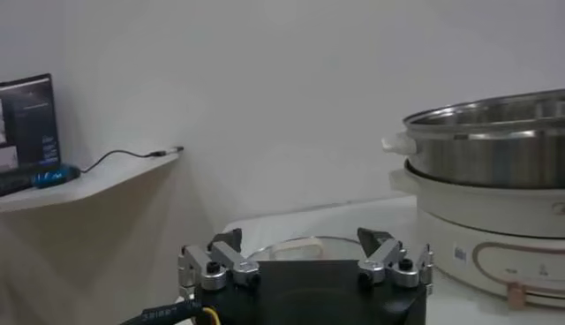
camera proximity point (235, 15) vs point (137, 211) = Point (235, 15)
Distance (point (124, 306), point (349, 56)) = 97.1 cm
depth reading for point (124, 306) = 88.9 cm
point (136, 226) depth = 82.7 cm
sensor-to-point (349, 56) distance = 67.6 cm
